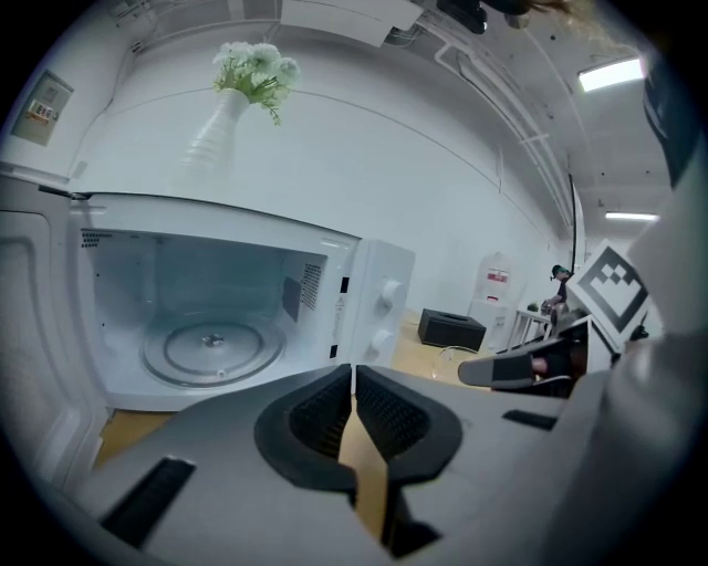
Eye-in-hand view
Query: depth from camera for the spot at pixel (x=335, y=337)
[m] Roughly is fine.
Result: 0.24
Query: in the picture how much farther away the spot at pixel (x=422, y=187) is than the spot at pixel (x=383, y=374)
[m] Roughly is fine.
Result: 1.06
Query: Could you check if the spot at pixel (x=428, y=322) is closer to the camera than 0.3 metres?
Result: no
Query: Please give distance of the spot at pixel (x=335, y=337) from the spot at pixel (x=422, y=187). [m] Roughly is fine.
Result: 1.36
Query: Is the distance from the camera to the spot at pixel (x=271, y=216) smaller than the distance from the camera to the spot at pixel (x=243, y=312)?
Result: yes
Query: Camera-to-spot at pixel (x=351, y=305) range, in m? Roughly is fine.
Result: 0.23
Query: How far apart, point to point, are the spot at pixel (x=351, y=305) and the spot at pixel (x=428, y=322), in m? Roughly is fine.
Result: 0.39
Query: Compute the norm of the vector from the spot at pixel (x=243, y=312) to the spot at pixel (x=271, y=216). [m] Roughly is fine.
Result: 0.33
